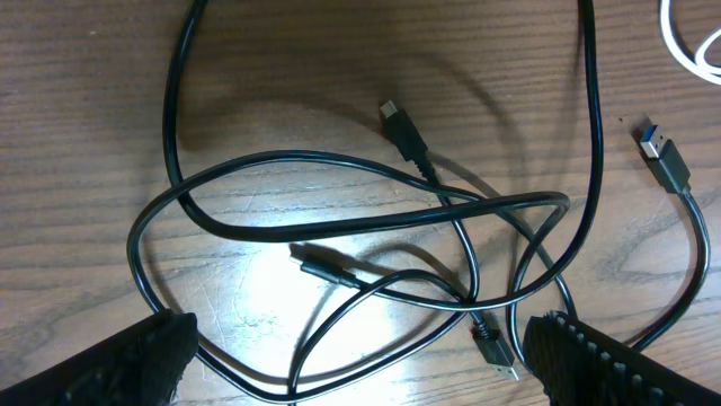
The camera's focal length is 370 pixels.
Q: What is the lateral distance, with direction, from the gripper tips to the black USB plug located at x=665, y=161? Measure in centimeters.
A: 15.3 centimeters right
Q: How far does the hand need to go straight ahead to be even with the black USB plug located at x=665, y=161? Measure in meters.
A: 0.103 meters
